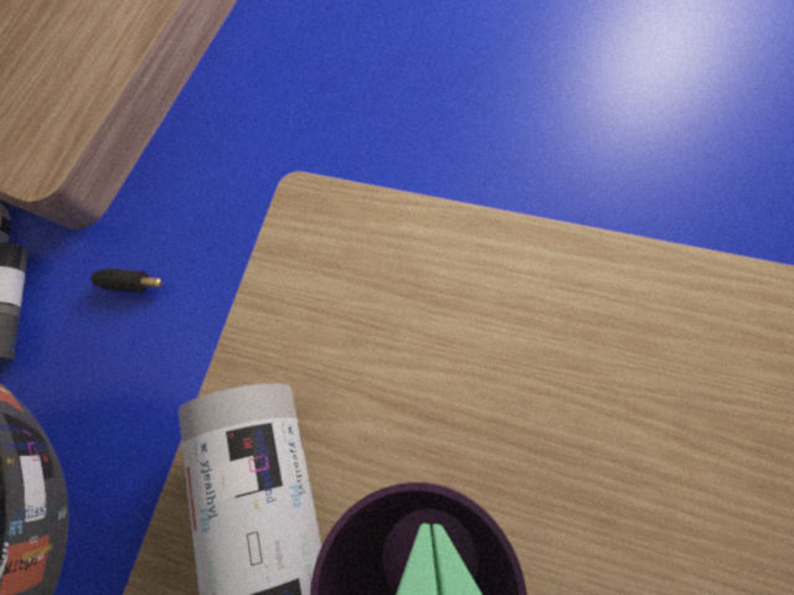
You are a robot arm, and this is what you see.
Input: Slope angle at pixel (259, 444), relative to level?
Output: 36 deg
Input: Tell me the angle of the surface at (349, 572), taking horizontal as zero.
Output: 81 deg
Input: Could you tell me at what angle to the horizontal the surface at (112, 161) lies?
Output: 90 deg
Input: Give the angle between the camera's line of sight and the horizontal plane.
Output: 71 deg
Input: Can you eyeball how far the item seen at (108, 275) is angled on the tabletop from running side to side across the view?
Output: 7 deg
